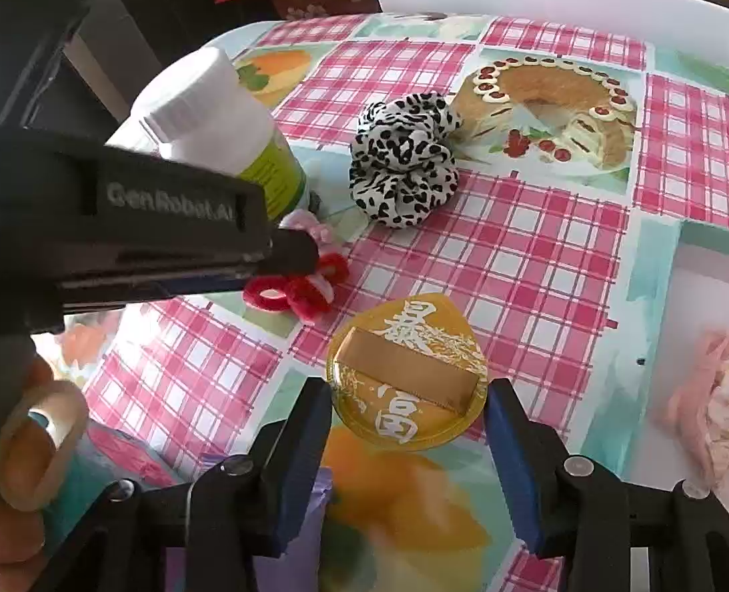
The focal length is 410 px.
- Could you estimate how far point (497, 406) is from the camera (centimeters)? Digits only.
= 10.0
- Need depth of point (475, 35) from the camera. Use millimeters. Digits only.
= 255
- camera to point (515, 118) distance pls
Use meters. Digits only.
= 0.207
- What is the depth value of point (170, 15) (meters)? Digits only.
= 0.478
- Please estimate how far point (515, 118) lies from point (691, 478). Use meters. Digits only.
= 0.201
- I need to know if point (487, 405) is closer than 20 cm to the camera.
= Yep
